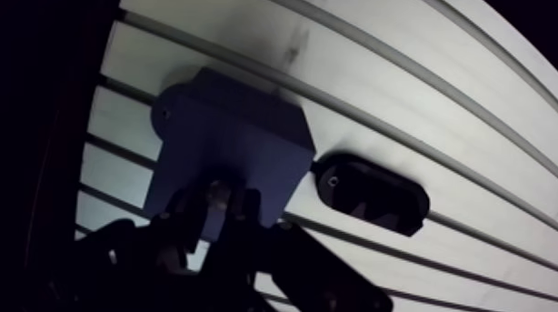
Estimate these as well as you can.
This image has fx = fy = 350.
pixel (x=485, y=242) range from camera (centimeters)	31.1
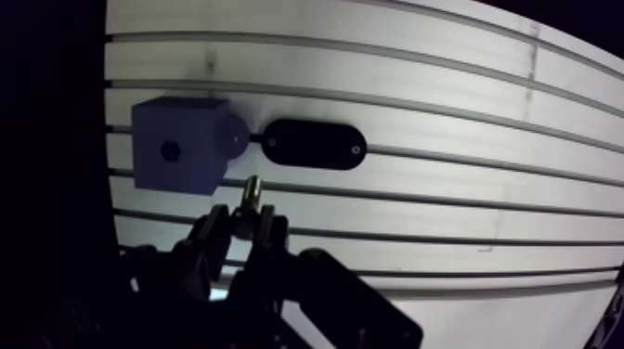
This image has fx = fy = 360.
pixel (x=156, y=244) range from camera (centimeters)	39.4
